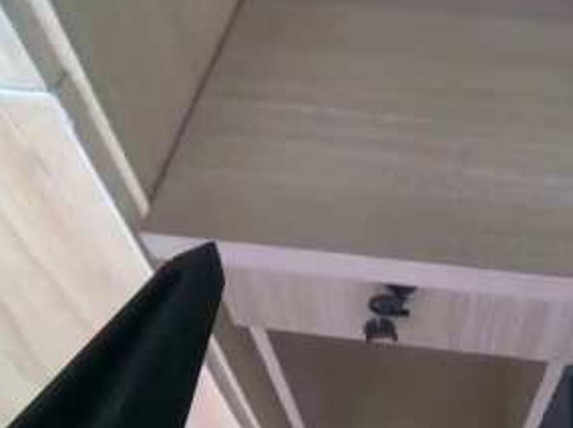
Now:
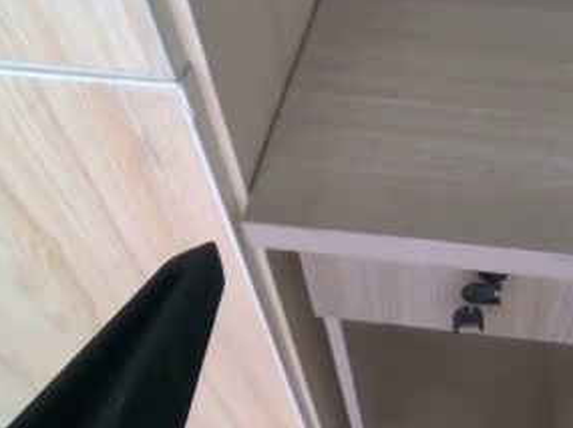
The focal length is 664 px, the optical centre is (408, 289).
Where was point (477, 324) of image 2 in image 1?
[390, 335]
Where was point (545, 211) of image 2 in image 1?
[450, 223]
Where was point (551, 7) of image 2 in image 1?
[477, 12]
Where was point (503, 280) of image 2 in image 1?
[412, 292]
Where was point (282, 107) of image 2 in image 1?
[192, 114]
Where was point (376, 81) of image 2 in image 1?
[291, 88]
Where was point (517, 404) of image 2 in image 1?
[470, 410]
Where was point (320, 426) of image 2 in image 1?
out of view
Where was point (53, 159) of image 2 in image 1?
out of view
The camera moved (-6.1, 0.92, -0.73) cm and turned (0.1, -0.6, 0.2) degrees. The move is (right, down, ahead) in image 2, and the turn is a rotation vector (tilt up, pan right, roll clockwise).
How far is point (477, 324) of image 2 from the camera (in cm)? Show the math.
In image 1: (390, 335)
Lens distortion: small
Without the rotation = (390, 335) rotated by (-0.1, 0.6, -0.2) degrees = (397, 336)
Parallax in x = 397 − 477 = -80 px
Pixels from centre = 397 − 408 = -11 px
Depth = (focal length × move right − pixels from centre × move ahead) / parallax = (664 × (-6.1) − (-11) × (-0.73)) / (-80) = (-4050.4 − 8.03) / (-80) = -4058.43 / (-80) = 50.7 cm
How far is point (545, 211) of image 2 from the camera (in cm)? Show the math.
In image 1: (450, 223)
Lens distortion: small
Without the rotation = (450, 223) rotated by (-0.1, 0.6, -0.2) degrees = (457, 224)
Parallax in x = 457 − 545 = -88 px
Pixels from centre = 457 − 408 = 49 px
Depth = (focal length × move right − pixels from centre × move ahead) / parallax = (664 × (-6.1) − 49 × (-0.73)) / (-88) = (-4050.4 − (-35.77)) / (-88) = -4014.63 / (-88) = 45.6 cm
